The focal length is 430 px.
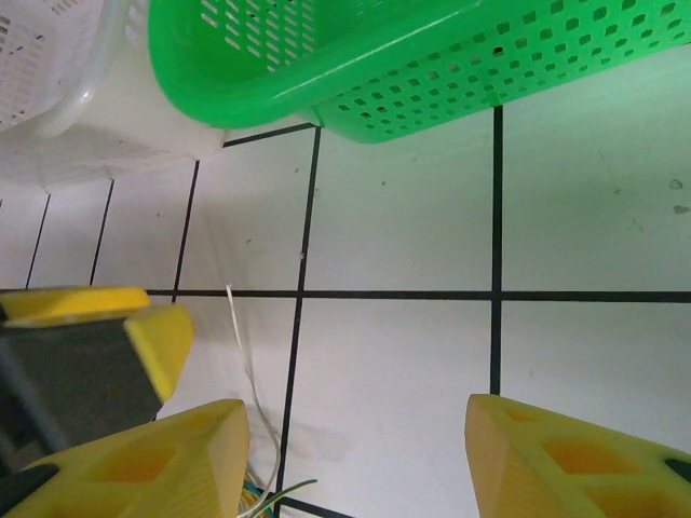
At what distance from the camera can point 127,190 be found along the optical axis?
0.329 m

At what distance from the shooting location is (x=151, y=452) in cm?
7.1

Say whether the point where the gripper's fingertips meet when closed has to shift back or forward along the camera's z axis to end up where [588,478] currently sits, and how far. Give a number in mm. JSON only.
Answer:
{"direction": "back", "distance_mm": 34}

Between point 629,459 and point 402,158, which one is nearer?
point 629,459

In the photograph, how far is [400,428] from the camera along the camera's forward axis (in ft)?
0.601

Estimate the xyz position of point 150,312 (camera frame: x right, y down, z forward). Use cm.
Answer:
(-7.4, 1.9, 16.1)

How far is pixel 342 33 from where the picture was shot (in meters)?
0.244

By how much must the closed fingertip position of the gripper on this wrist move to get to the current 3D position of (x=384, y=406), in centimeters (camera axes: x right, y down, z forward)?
(1.6, 2.9, 9.6)

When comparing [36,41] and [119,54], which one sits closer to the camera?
[119,54]

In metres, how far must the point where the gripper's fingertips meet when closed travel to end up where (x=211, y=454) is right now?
0.033

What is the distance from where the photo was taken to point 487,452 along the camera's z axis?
80 mm

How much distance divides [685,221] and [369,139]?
0.131m

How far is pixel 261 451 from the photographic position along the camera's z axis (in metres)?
0.215

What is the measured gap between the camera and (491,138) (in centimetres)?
19.2

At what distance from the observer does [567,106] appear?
178 millimetres

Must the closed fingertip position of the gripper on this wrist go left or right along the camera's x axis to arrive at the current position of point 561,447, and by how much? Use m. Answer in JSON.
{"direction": "right", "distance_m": 0.034}

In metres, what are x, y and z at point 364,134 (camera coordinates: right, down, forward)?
(0.009, -0.060, 0.199)

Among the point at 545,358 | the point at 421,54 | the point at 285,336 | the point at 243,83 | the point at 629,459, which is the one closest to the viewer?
the point at 629,459

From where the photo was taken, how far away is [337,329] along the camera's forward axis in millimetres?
210

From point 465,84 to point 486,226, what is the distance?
59 millimetres

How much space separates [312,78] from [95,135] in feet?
0.491

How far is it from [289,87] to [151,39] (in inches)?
3.36

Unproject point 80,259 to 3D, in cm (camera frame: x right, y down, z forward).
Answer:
(-21.4, -0.3, 34.1)

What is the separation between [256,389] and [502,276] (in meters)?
0.137

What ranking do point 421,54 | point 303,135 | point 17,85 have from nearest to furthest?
point 421,54 < point 303,135 < point 17,85

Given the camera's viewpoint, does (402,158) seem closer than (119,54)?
No

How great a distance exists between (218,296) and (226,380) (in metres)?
0.050
